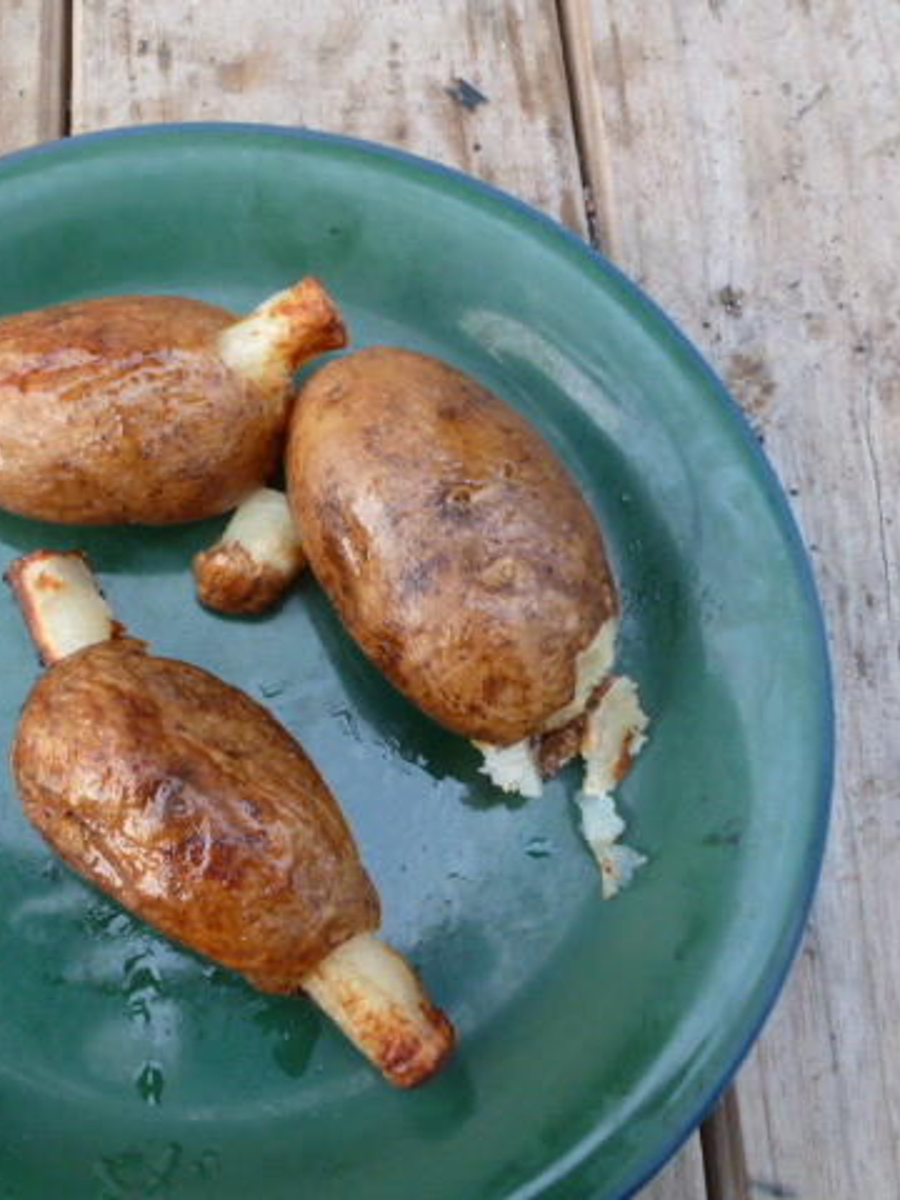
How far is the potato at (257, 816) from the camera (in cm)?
22.1
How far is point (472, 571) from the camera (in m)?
0.21
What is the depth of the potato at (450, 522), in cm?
23.5
